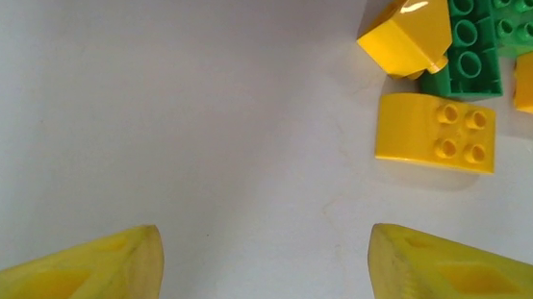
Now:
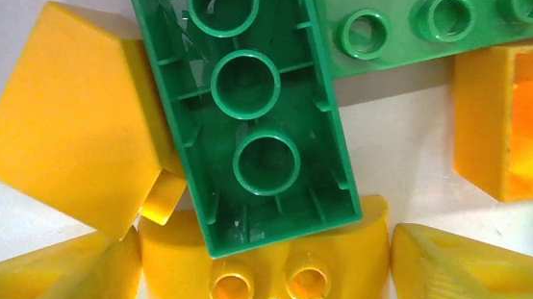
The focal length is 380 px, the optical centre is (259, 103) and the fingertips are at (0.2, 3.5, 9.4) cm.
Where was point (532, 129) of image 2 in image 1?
out of view
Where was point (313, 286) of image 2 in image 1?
[478, 122]
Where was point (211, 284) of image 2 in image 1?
[443, 107]
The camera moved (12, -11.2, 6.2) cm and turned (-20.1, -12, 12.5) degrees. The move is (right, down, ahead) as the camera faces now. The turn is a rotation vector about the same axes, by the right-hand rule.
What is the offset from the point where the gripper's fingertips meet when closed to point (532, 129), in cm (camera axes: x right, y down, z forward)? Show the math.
Match in image 1: out of view, so can't triangulate
Depth: about 7.6 cm
Right of the camera = (x - centre x) * depth / focal length = (532 - 259) * 7.6 / 380 = 5.5 cm
Down from the camera = (y - centre y) * depth / focal length = (129 - 103) * 7.6 / 380 = 0.5 cm
Offset = (right, down, depth) - fingertips = (5.5, 0.5, 7.6) - (0.2, 3.5, 9.4) = (5.3, -3.0, -1.8) cm
If I closed now, would that point be between the fingertips? no
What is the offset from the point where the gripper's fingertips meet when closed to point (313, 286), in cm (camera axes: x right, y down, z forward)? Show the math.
Match in image 1: (478, 122)
Lens distortion: small
With the camera's turn undone = (478, 122) rotated by (20.1, 12, -12.5) degrees = (606, -95)
Parallax in y = -95 - 286 = -381 px
Pixels from centre = -95 - 103 = -198 px
Depth = (focal length * move down - pixels from centre * move ahead) / parallax = (380 * (-11.2) - (-198) * 6.2) / (-381) = (-4256 - (-1227.6)) / (-381) = -3028.4 / (-381) = 7.9 cm
Right of the camera = (x - centre x) * depth / focal length = (313 - 259) * 7.9 / 380 = 1.1 cm
Down from the camera = (y - centre y) * depth / focal length = (286 - 103) * 7.9 / 380 = 3.8 cm
Offset = (right, down, depth) - fingertips = (1.1, 3.8, 7.9) - (0.2, 3.5, 9.4) = (0.9, 0.3, -1.5) cm
If I closed now, would that point be between the fingertips? yes
